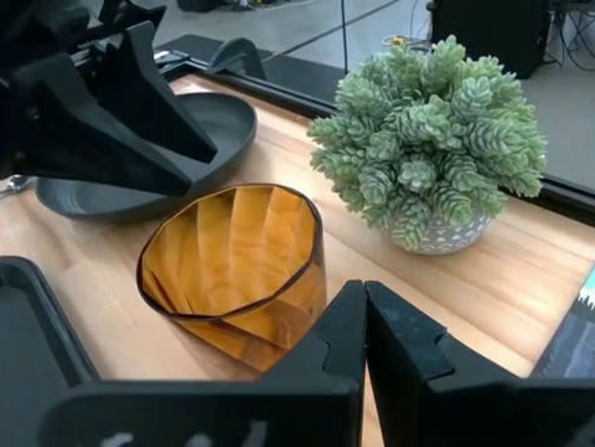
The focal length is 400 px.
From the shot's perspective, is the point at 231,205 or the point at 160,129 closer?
the point at 231,205

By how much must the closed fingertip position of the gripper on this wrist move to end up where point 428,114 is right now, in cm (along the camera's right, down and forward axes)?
(5.4, -8.0, 11.2)

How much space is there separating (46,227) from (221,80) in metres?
0.34

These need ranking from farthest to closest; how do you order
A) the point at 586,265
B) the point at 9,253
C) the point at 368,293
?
1. the point at 9,253
2. the point at 586,265
3. the point at 368,293

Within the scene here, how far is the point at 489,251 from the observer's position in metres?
0.30

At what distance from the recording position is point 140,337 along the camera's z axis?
1.013 feet

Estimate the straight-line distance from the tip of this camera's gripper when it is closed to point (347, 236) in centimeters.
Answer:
23.5

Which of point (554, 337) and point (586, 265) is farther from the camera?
point (586, 265)

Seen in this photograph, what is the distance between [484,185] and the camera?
23.7 centimetres

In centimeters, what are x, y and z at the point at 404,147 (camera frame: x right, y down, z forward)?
(6.7, -4.7, 24.5)

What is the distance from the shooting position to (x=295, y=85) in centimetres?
267.9

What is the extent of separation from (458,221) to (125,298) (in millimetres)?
269

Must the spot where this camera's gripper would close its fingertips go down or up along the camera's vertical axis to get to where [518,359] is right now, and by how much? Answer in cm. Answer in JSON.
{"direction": "down", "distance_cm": 6.4}

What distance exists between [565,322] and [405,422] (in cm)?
23.4

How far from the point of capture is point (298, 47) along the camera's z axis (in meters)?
3.21

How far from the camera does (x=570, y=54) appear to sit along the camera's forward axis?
2249mm

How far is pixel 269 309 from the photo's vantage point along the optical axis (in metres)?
0.16

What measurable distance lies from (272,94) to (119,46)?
35.1 centimetres

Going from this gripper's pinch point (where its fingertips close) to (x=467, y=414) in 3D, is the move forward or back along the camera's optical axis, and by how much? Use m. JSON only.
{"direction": "back", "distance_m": 0.063}

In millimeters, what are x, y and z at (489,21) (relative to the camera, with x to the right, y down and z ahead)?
(1018, -1071, 2046)

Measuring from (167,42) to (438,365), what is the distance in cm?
446.4

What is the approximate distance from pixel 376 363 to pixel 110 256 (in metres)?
0.36

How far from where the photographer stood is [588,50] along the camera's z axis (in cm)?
224.1

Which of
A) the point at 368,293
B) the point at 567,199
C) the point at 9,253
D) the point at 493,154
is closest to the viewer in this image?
the point at 368,293

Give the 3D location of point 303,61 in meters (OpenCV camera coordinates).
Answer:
(0.046, -1.192, 2.961)

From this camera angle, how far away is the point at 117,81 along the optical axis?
0.23m
